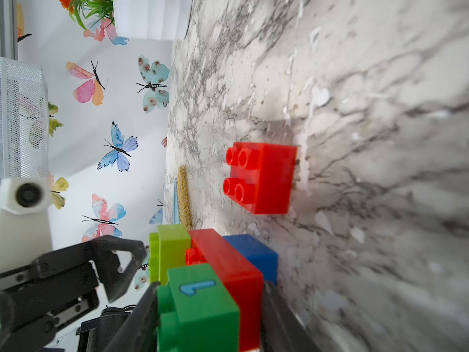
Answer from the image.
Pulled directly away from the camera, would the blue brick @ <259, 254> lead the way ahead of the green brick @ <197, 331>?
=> Yes.
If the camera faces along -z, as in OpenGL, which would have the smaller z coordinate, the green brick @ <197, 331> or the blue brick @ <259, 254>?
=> The blue brick.
